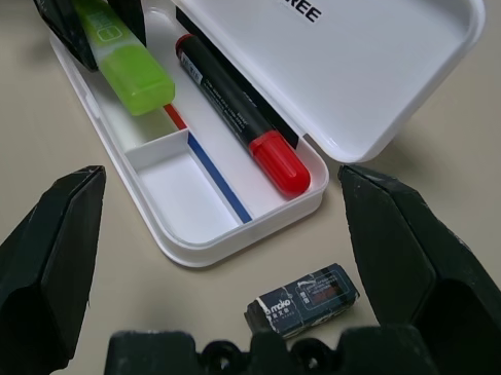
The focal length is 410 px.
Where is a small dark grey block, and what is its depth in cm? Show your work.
Location: (307, 299)
Endpoints: (252, 330), (351, 281)
Size in the image = √((351 − 252)² + (330 − 281)²) = 110 px
Real size ≈ 4.3 cm
Depth = focal length × real size ÷ size in the image = 410 × 4.3 ÷ 110 = 16.0 cm
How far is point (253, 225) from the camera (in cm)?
17.2
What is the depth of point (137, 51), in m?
0.205
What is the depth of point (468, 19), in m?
0.151
